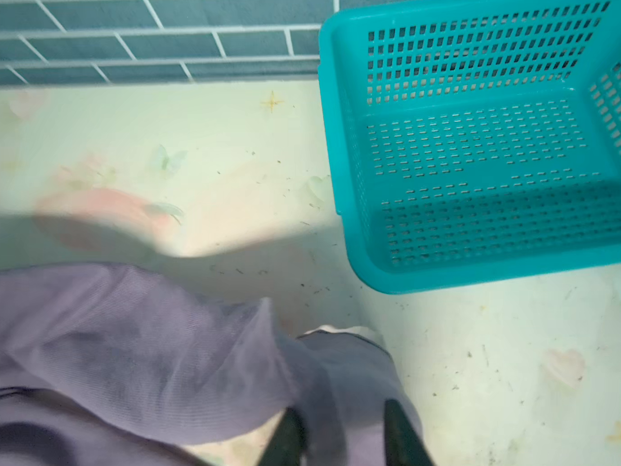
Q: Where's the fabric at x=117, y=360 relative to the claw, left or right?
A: Left.
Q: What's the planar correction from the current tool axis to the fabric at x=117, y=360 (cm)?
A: 16.4 cm left, 9.1 cm down.
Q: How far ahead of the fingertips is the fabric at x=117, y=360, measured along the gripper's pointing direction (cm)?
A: 10.6 cm.
